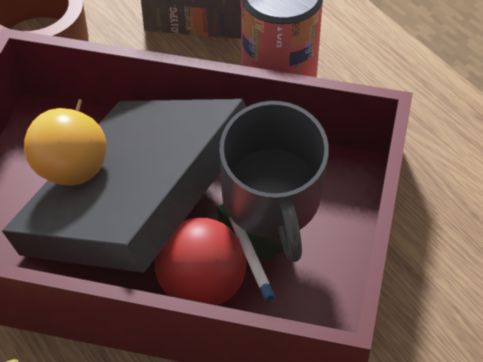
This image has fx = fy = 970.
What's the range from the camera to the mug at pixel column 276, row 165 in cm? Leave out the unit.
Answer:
79.8
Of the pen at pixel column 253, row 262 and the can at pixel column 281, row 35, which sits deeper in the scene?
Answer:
can
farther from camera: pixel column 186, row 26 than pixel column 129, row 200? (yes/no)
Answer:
yes
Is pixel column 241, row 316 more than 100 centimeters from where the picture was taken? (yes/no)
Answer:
no
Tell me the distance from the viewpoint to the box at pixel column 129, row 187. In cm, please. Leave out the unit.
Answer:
77.3
